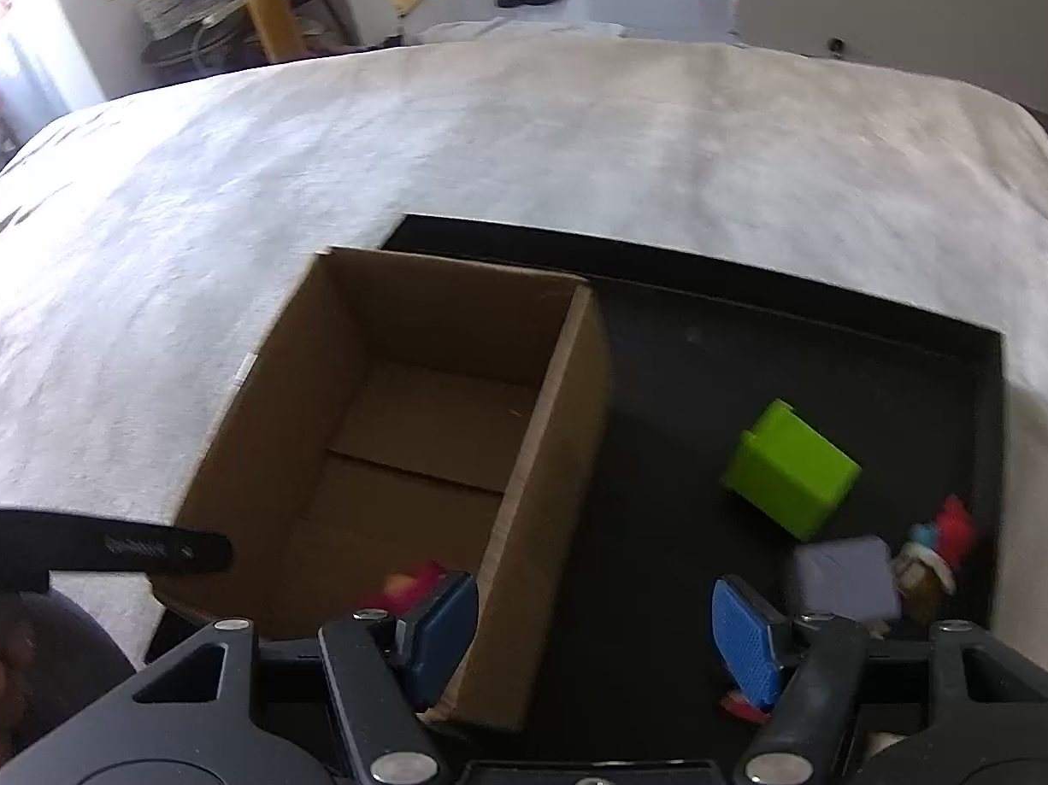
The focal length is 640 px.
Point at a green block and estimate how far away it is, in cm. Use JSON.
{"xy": [792, 481], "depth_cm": 27.2}
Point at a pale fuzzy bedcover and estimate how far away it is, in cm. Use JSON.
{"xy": [661, 143], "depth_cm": 50.7}
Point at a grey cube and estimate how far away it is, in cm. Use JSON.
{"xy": [845, 578], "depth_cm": 25.1}
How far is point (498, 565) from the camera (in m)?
0.214
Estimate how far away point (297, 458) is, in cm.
31.5
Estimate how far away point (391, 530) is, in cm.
31.9
